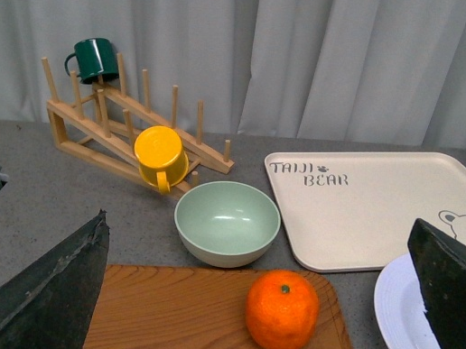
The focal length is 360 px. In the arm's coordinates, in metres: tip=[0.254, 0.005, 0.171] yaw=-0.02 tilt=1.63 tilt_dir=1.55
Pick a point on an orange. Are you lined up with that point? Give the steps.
Orange: pixel (284, 311)
Going straight down, the gripper lands: below the picture
Error right in the picture: about 0.052 m
Error up in the picture: about 0.150 m
Picture right, in the arm's axes = (cos(yaw), sin(yaw)) = (cos(-0.02), sin(-0.02)) = (1.000, -0.020)
Picture up, in the arm's axes = (-sin(yaw), cos(yaw)) = (0.020, 1.000)
Move = error right * picture right + error up * picture up = 0.052 * (1.000, -0.020) + 0.150 * (0.020, 1.000) = (0.055, 0.149) m
Target = tip + move = (0.254, 0.005) + (0.055, 0.149) = (0.309, 0.154) m
Distance to move = sqrt(0.055^2 + 0.149^2) = 0.159 m
Lined up (within 0.02 m)? 0.159 >= 0.02, so no
